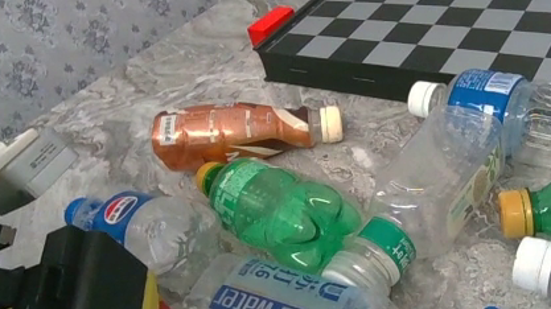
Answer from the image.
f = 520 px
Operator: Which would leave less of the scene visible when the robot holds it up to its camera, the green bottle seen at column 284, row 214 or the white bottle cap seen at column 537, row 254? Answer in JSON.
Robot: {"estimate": "the green bottle"}
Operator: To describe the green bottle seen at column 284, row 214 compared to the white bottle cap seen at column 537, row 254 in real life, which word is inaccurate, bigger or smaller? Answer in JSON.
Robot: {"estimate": "smaller"}
